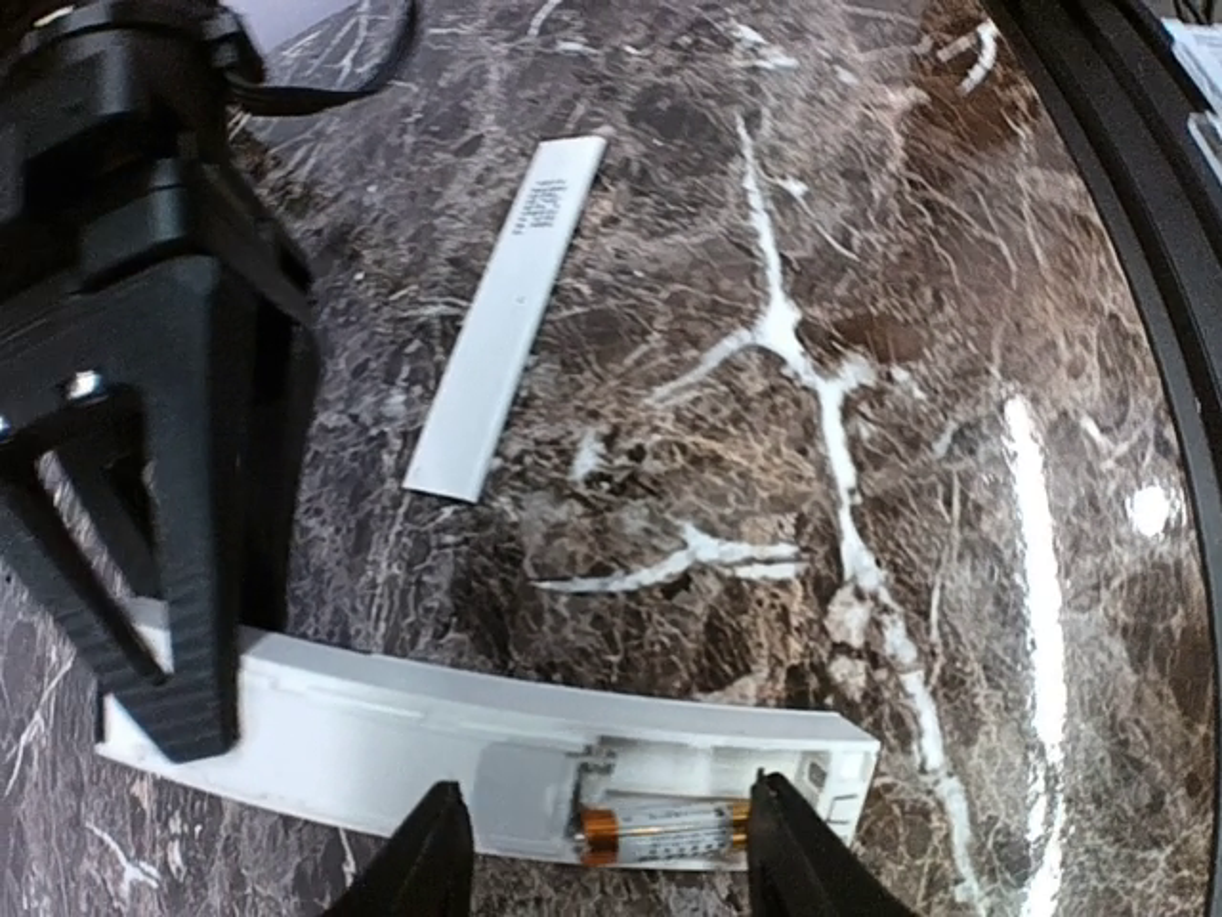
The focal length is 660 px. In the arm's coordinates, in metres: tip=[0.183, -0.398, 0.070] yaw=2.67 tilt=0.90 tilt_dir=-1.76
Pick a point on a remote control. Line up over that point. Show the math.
Remote control: at (382, 717)
Going straight down, the gripper lands at: (637, 801)
Offset right in the image ≈ -0.035 m
Offset up in the image ≈ 0.014 m
Image right, in the arm's axes = (cos(yaw), sin(yaw)) = (cos(2.67), sin(2.67)) = (-0.891, 0.454)
Image up, in the arm's axes = (-sin(yaw), cos(yaw)) = (-0.454, -0.891)
Move = offset right × image right + offset up × image up = -0.035 × (-0.891, 0.454) + 0.014 × (-0.454, -0.891) = (0.025, -0.028) m
Goal = tip + move = (0.183, -0.398) + (0.025, -0.028) = (0.208, -0.426) m
Distance to move = √(0.025² + (-0.028)²) = 0.038 m
Lined up to begin with (within 0.02 m)? 0.038 ≥ 0.02, so no
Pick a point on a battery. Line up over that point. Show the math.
Battery: at (659, 831)
Going straight down, the gripper lands at: (637, 801)
Offset right in the image ≈ 0.003 m
Offset up in the image ≈ -0.006 m
Image right, in the arm's axes = (cos(yaw), sin(yaw)) = (cos(2.67), sin(2.67)) = (-0.891, 0.454)
Image up, in the arm's axes = (-sin(yaw), cos(yaw)) = (-0.454, -0.891)
Move = offset right × image right + offset up × image up = 0.003 × (-0.891, 0.454) + (-0.006) × (-0.454, -0.891) = (0.000, 0.007) m
Goal = tip + move = (0.183, -0.398) + (0.000, 0.007) = (0.183, -0.391) m
Distance to move = √(0.000² + 0.007²) = 0.007 m
Lined up to begin with (within 0.02 m)? 0.007 < 0.02, so yes
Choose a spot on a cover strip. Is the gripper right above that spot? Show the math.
Cover strip: at (506, 316)
Going straight down, the gripper lands at: (637, 801)
Offset right in the image ≈ -0.053 m
Offset up in the image ≈ 0.147 m
Image right, in the arm's axes = (cos(yaw), sin(yaw)) = (cos(2.67), sin(2.67)) = (-0.891, 0.454)
Image up, in the arm's axes = (-sin(yaw), cos(yaw)) = (-0.454, -0.891)
Move = offset right × image right + offset up × image up = -0.053 × (-0.891, 0.454) + 0.147 × (-0.454, -0.891) = (-0.020, -0.155) m
Goal = tip + move = (0.183, -0.398) + (-0.020, -0.155) = (0.163, -0.553) m
Distance to move = √((-0.020)² + (-0.155)²) = 0.156 m
Lined up (within 0.02 m)? 0.156 ≥ 0.02, so no
